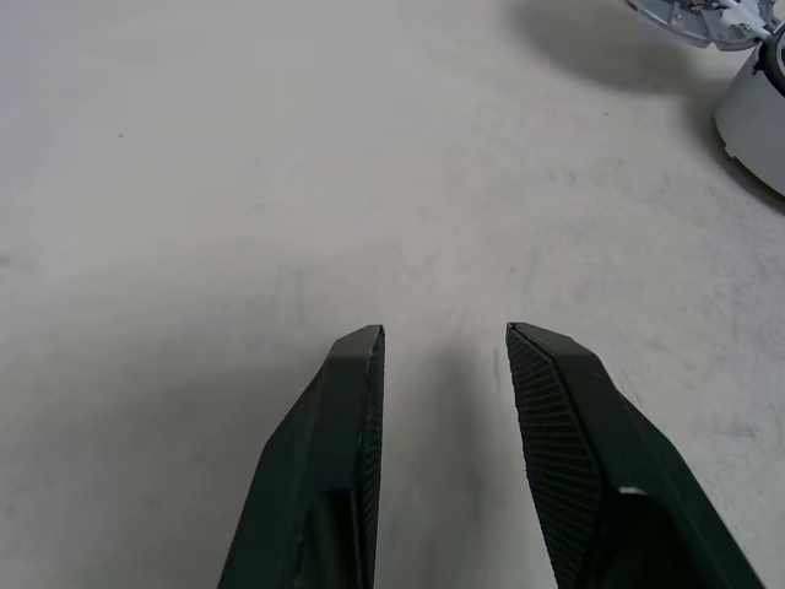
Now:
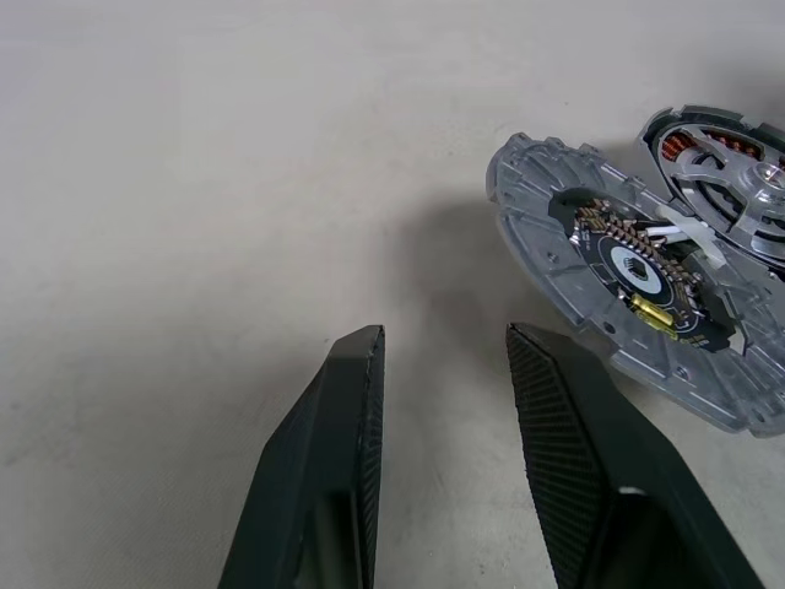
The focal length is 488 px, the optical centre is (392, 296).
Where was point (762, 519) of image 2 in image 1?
out of view
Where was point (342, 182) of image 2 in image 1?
[478, 116]
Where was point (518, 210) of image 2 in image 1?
moved
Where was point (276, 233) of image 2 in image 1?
[418, 160]
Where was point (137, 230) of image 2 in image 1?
[286, 152]
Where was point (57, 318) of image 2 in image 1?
[220, 226]
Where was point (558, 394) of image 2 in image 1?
on the gripper
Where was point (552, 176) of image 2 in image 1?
moved
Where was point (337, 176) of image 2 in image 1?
[473, 110]
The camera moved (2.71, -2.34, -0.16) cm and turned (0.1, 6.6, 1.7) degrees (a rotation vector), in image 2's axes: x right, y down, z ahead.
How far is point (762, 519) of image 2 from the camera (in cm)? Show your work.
Match in image 1: out of view, so can't triangulate
Depth by eye ≈ 13.8 cm
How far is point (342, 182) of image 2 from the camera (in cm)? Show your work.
Match in image 1: (478, 116)
Lens distortion: small
Without the rotation = (478, 116) rotated by (-0.1, -6.6, -1.7) degrees = (416, 118)
Shift in x = 416 - 342 = 74 px
Pixels from centre = 416 - 392 = 24 px
Depth = (focal length * move right - pixels from centre * move ahead) / shift = (488 * 2.71 - 24 * (-0.16)) / 74 = (1322.48 - (-3.84)) / 74 = 1326.32 / 74 = 17.9 cm
